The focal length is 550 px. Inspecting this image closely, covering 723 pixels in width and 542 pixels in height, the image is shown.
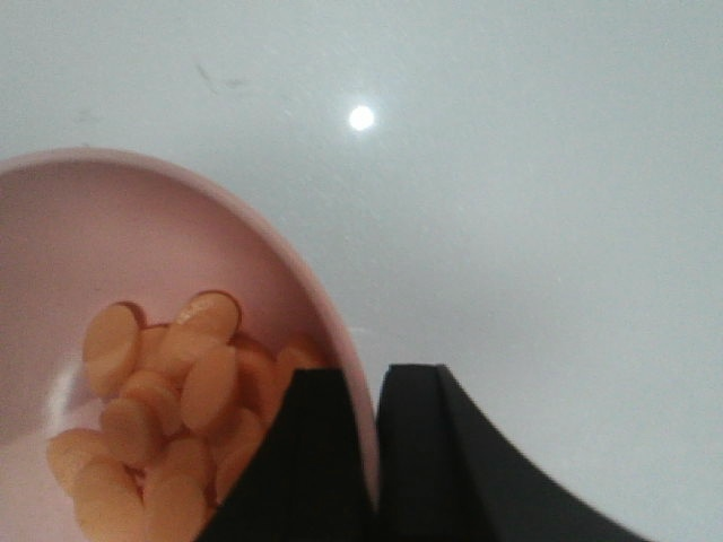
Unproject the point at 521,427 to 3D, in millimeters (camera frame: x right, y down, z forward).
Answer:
(69, 72, 238)

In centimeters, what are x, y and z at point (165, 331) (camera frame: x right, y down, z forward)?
(-5.4, 2.1, 15.8)

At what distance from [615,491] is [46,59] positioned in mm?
377

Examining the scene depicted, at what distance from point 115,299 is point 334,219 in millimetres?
137

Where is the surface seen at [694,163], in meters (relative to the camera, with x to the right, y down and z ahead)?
(0.150, -0.042, 0.251)

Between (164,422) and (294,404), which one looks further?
(164,422)

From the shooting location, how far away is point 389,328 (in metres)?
0.26

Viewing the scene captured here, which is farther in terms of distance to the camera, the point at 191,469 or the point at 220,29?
the point at 220,29

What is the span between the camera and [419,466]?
87 mm

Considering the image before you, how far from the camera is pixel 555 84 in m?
0.27

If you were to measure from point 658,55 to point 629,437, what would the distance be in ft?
0.58

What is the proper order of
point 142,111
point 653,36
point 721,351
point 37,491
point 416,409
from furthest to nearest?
point 142,111 → point 653,36 → point 721,351 → point 37,491 → point 416,409

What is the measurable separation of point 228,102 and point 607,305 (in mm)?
217

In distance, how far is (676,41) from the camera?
26.6cm

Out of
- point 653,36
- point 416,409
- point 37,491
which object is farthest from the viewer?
point 653,36

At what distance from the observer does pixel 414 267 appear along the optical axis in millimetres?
263

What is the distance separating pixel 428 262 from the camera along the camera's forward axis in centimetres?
26.2

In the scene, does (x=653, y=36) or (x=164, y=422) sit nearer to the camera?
(x=164, y=422)

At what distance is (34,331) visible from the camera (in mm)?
152

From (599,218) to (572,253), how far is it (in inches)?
0.80

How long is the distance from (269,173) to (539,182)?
135 mm

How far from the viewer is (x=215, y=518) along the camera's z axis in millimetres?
73

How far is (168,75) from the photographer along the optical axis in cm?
31.7
